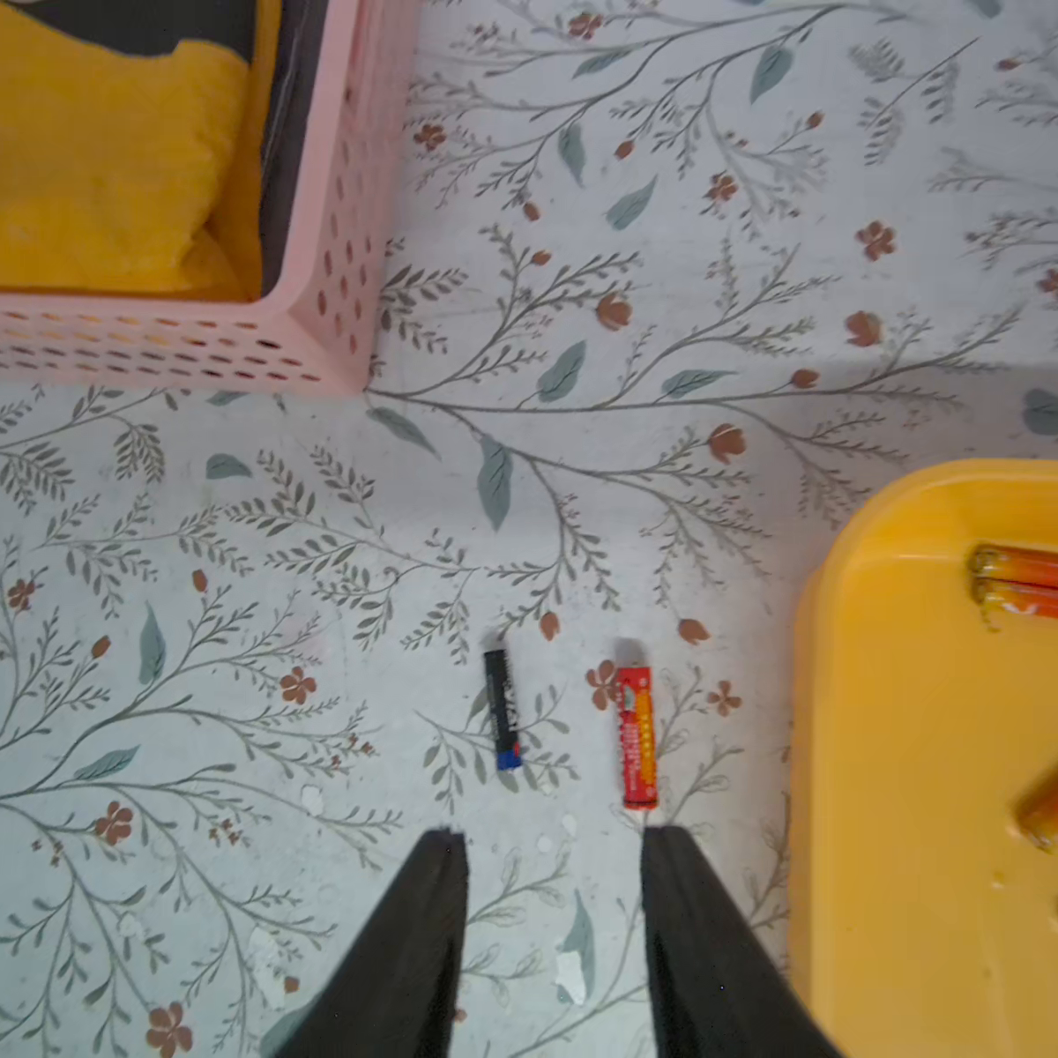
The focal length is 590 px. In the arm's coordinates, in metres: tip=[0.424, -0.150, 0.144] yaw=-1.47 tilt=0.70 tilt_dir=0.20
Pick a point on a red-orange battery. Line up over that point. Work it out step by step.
Red-orange battery: pixel (1030, 600)
Where the gripper would land: (602, 746)
Offset right in the picture: about 0.159 m
Offset up in the picture: about 0.049 m
Picture right, in the arm's axes = (cos(yaw), sin(yaw)) = (cos(-1.47), sin(-1.47)) = (0.101, -0.995)
Picture up, in the arm's axes = (-sin(yaw), cos(yaw)) = (0.995, 0.101)
Move = offset right * picture right + offset up * picture up = 0.159 * (0.101, -0.995) + 0.049 * (0.995, 0.101) = (0.065, -0.153) m
New position = tip + move = (0.424, -0.150) + (0.065, -0.153) = (0.489, -0.303) m
Distance to move = sqrt(0.065^2 + (-0.153)^2) = 0.166 m
Lined up to begin with (within 0.02 m)? 0.166 >= 0.02, so no
